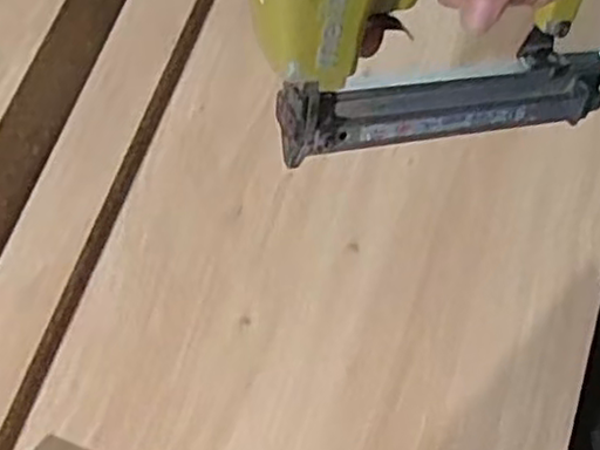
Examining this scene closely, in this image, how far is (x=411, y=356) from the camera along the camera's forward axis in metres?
0.52

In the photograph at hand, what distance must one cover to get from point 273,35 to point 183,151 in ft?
0.78

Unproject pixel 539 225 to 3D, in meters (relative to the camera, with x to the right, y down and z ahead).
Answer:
(0.167, 0.001, 0.537)

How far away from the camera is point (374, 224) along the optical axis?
0.56 metres

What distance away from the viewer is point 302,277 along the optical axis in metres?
0.55

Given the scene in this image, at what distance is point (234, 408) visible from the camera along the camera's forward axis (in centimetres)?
52.1

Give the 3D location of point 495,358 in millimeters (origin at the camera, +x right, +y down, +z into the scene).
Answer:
(130, 88, 511)

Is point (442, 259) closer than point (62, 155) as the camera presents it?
Yes

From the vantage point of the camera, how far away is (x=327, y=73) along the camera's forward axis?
0.39 metres

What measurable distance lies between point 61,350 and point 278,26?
0.29 meters

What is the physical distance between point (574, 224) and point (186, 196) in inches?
10.85

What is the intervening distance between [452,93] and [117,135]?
0.870 ft

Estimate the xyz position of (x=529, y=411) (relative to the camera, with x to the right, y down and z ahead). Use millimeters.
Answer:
(148, 121, 493)

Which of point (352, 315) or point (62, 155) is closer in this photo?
point (352, 315)

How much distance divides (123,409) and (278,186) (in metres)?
0.19

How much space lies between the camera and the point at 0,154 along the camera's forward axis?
0.77 metres

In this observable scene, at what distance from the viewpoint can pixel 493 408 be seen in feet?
1.63

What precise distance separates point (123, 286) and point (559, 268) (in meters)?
0.30

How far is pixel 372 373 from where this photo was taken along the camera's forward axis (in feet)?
1.70

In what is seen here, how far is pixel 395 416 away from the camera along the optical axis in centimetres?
50.3
